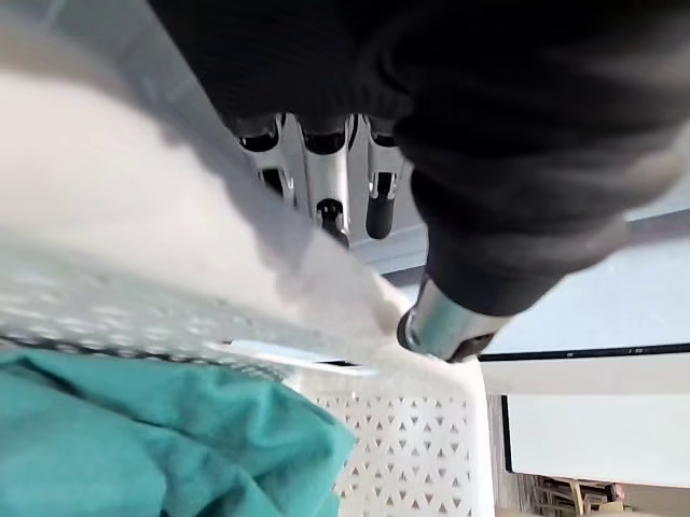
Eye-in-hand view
Input: How far into the scene is point x=178, y=288, counting from the camera?
Output: 0.070 metres.
Input: What's the z-distance of point x=661, y=292 from the camera?
Output: 0.287 metres.
Input: How far from the camera would you say point x=444, y=297 is?
Output: 0.074 metres.
Input: Work out which of point x=370, y=484 and point x=182, y=261 is closer to the camera.
Output: Point x=182, y=261.
